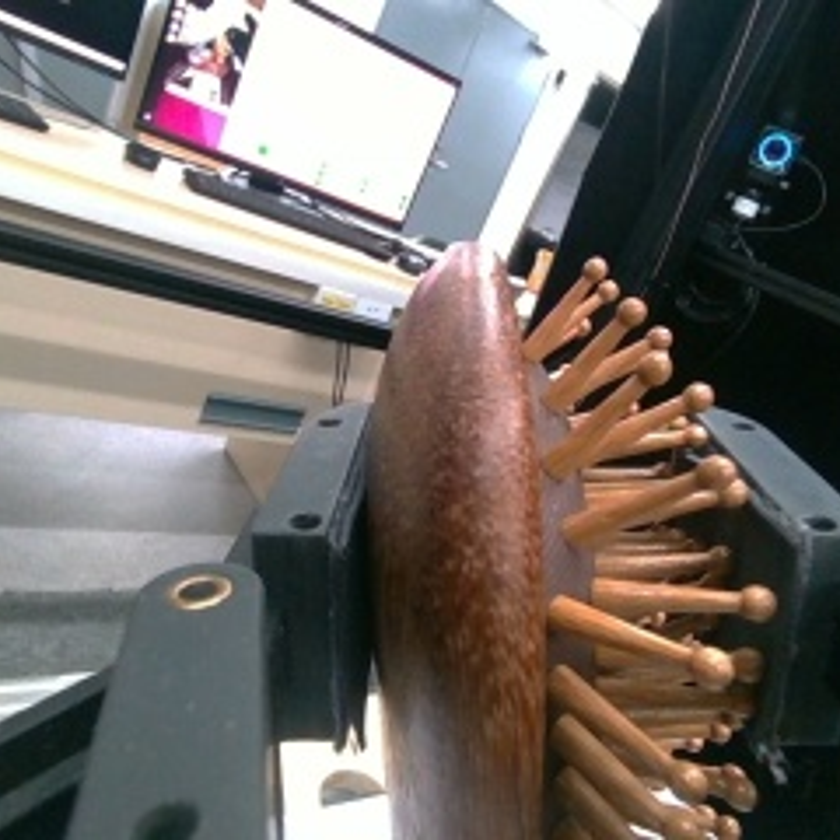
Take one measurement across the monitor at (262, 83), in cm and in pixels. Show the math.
Real size ≈ 60.2 cm
Endpoints: (158, 46), (434, 146)
Apparent size = sqrt((434 - 158)^2 + (146 - 46)^2) = 294 px
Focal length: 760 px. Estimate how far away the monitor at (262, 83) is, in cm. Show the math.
Distance from the camera = focal length * real size / apparent size = 760 * 60.2 / 294 = 155.6 cm
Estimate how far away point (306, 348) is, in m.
1.49
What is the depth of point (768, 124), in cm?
131.3
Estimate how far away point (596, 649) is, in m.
0.08
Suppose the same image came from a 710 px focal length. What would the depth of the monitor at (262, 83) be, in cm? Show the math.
Distance from the camera = focal length * real size / apparent size = 710 * 60.2 / 294 = 145.4 cm
